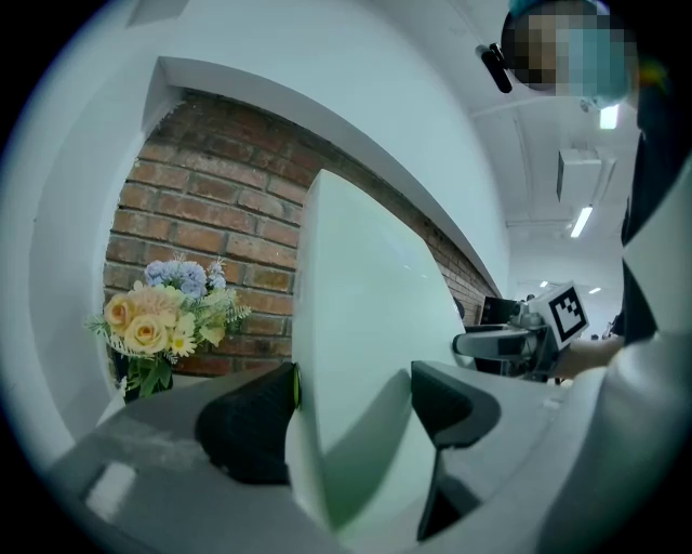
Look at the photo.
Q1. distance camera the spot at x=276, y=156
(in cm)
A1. 34.3 centimeters

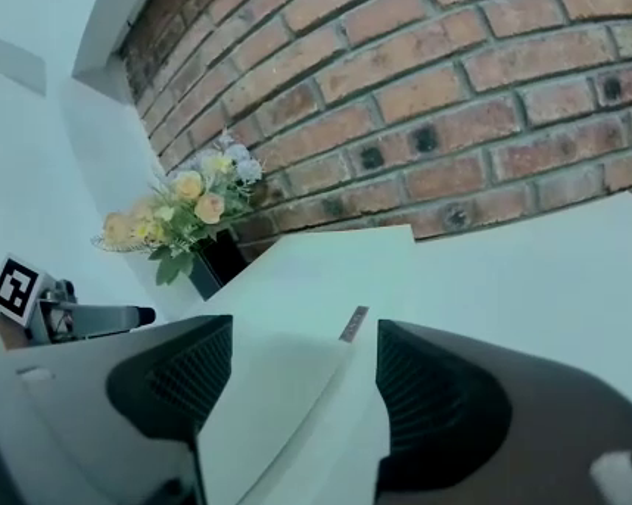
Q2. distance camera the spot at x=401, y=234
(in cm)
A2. 27.3 centimeters

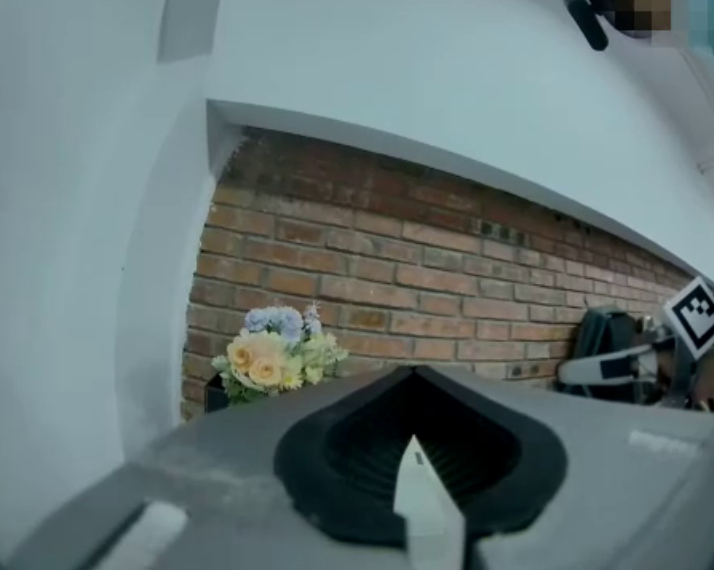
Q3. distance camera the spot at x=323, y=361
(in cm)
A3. 41.2 centimeters

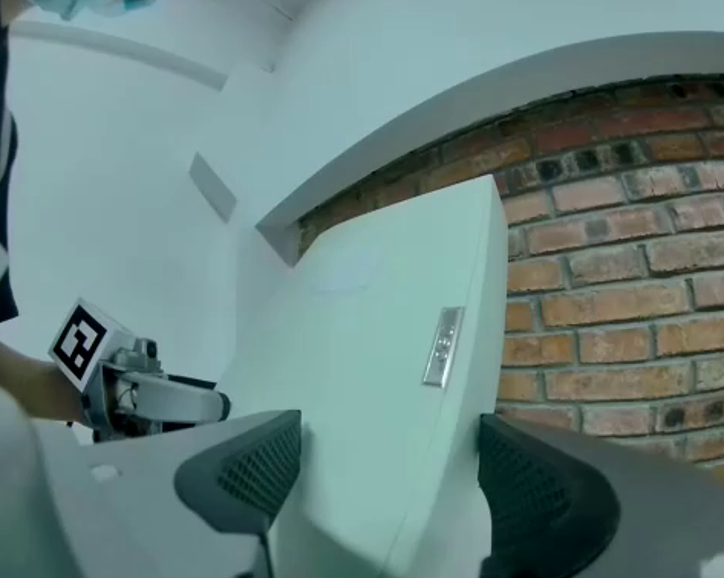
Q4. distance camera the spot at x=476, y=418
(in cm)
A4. 7.4 centimeters

